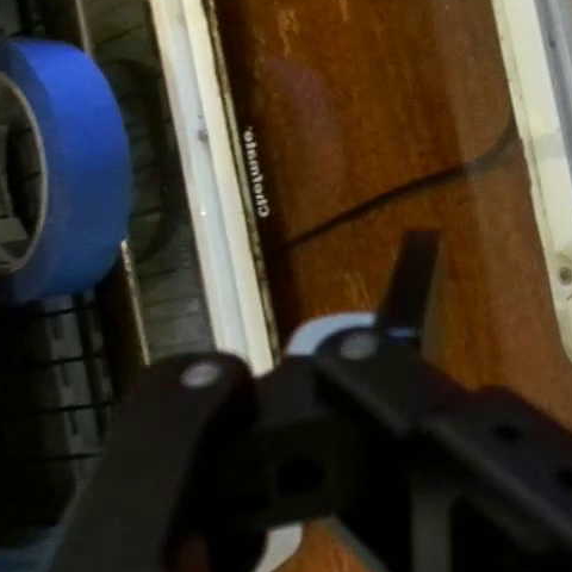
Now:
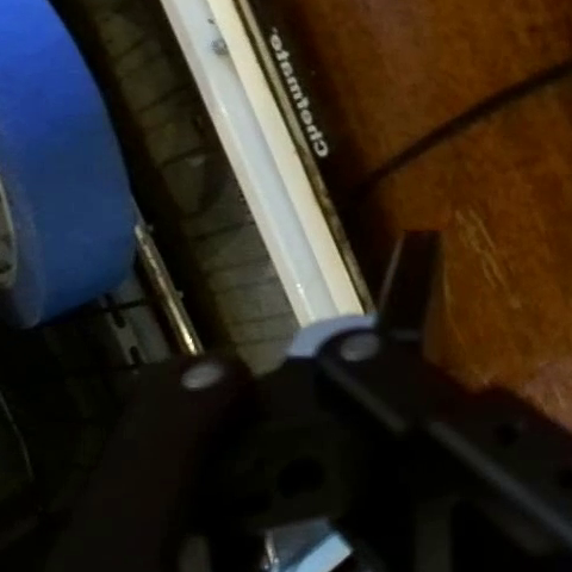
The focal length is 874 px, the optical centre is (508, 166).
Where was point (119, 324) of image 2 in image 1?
[53, 328]
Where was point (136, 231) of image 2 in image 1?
[122, 246]
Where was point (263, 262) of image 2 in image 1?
[188, 298]
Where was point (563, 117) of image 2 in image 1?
[430, 211]
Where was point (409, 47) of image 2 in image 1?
[335, 156]
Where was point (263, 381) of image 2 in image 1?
on the gripper
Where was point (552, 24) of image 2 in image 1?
[433, 152]
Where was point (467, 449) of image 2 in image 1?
on the gripper
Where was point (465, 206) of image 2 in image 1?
[353, 268]
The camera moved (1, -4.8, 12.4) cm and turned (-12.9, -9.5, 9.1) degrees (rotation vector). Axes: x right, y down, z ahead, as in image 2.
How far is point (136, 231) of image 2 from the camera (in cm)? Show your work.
In image 1: (122, 246)
Lens distortion: small
Corrected for the turn = (122, 246) rotated by (12.9, 9.5, -9.1) degrees = (286, 96)
Parallax in x = 286 − 136 = 150 px
Pixels from centre = 286 − 508 = -222 px
Depth = (focal length × move right − pixels from centre × move ahead) ÷ parallax = (874 × 1 − (-222) × 12.4) ÷ 150 = (874 − (-2752.8)) ÷ 150 = 3626.8 ÷ 150 = 24.2 cm
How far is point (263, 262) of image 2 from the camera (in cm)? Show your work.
In image 1: (188, 298)
Lens distortion: small
Corrected for the turn = (188, 298) rotated by (12.9, 9.5, -9.1) degrees = (355, 134)
Parallax in y = 134 − 262 = -128 px
Pixels from centre = 134 − 166 = -32 px
Depth = (focal length × move down − pixels from centre × move ahead) ÷ parallax = (874 × (-4.8) − (-32) × 12.4) ÷ (-128) = (-4195.2 − (-396.8)) ÷ (-128) = -3798.4 ÷ (-128) = 29.7 cm
